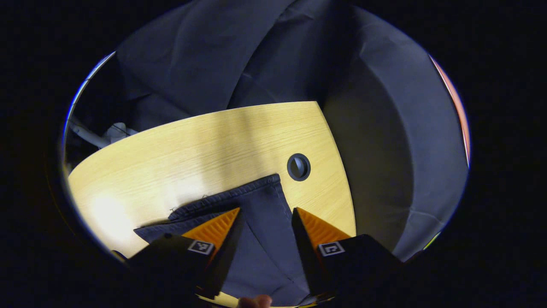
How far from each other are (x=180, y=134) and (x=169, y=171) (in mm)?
67

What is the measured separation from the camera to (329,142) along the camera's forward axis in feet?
1.043

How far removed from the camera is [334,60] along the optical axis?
0.226 m

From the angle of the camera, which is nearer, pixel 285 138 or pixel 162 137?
pixel 162 137

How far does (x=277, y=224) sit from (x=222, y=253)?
16.4 cm

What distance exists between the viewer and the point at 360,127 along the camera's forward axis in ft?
0.837

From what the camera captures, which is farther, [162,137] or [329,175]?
[329,175]

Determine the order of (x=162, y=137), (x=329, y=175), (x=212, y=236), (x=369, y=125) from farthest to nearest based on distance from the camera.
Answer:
(x=329, y=175)
(x=369, y=125)
(x=162, y=137)
(x=212, y=236)

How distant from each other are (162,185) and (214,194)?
0.085 meters

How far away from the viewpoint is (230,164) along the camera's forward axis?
0.205 metres

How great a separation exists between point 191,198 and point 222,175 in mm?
65

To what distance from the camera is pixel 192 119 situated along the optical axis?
7.45 inches

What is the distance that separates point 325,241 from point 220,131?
0.214m

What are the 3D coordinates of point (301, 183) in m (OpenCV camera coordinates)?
(0.055, 0.060, 0.257)

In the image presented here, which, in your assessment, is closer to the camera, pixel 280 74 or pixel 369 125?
pixel 369 125

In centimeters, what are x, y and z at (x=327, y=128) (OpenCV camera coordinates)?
(13.9, -8.2, 32.6)

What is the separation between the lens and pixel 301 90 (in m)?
0.377

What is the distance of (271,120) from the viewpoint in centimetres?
25.4

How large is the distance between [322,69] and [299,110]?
0.511 ft

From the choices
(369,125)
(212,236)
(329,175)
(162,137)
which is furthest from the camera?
(329,175)

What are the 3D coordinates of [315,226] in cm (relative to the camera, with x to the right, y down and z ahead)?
(3.8, 7.1, 10.4)

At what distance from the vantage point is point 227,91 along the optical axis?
1.489 feet

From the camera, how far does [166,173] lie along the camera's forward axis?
0.512 ft
